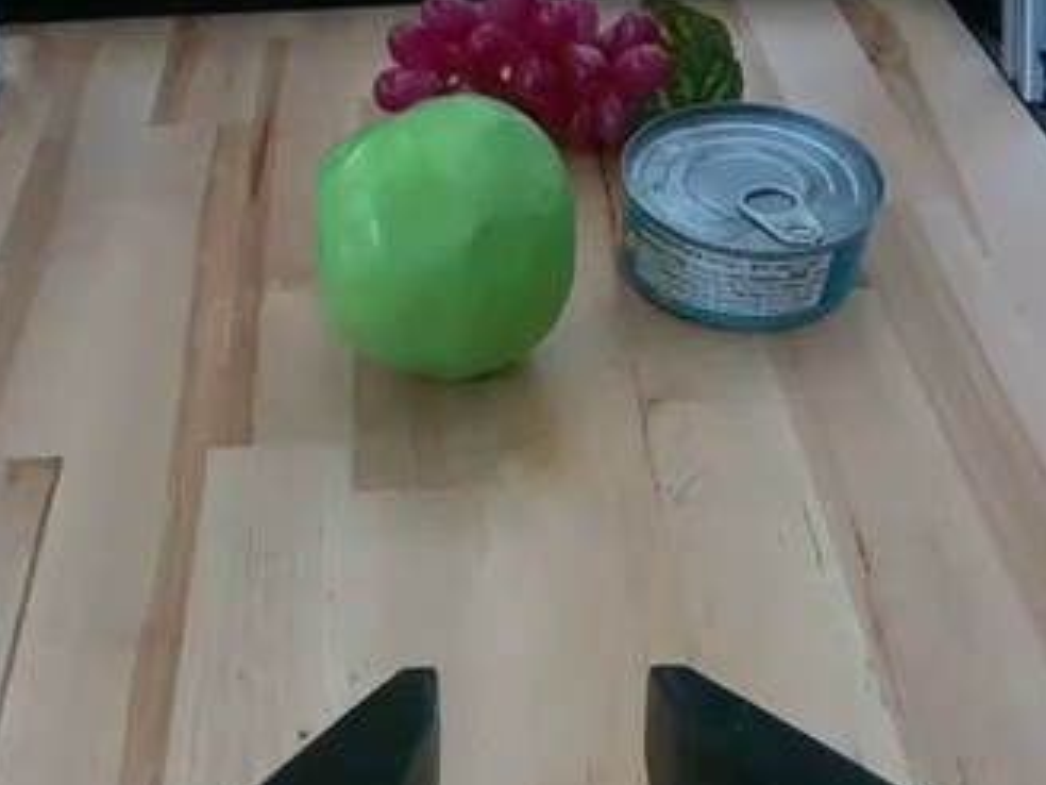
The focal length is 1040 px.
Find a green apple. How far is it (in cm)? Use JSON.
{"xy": [441, 180], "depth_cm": 27.6}
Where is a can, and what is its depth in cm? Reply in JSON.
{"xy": [754, 183], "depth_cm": 34.2}
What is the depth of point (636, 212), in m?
0.336
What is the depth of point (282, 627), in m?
0.273
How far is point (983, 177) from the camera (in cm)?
39.2
